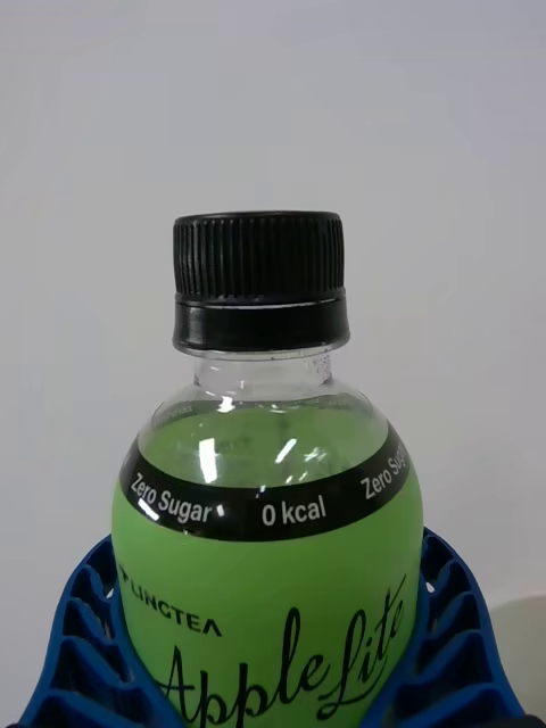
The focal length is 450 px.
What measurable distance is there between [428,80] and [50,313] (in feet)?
1.367

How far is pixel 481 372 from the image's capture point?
0.353 metres

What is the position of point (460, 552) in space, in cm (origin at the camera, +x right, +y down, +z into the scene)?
(15.7, 15.6, 36.9)

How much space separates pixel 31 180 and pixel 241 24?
26.4 centimetres

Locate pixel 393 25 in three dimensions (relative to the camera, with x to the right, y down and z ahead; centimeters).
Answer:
(10.3, -28.7, 37.3)

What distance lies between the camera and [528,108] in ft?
1.161

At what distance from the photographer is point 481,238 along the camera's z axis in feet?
1.153

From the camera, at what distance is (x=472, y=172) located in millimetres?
358

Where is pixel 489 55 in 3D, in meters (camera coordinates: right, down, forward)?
(0.175, -0.249, 0.354)

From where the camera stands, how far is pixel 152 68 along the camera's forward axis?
43.4cm

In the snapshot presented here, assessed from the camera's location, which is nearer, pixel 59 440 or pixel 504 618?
pixel 504 618

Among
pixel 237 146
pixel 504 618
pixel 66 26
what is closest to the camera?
pixel 504 618

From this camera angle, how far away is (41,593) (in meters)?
0.473

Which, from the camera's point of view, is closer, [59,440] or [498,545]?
[498,545]

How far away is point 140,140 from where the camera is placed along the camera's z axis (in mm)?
441

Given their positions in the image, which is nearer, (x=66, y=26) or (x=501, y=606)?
(x=501, y=606)

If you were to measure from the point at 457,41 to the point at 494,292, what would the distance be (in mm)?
209

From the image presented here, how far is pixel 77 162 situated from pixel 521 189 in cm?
41.8

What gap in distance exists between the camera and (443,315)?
14.16 inches

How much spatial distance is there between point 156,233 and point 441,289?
0.890ft

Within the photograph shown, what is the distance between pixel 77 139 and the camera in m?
0.457

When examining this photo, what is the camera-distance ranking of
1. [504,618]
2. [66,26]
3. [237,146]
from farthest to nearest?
[66,26]
[237,146]
[504,618]

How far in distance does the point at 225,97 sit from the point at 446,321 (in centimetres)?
28.9
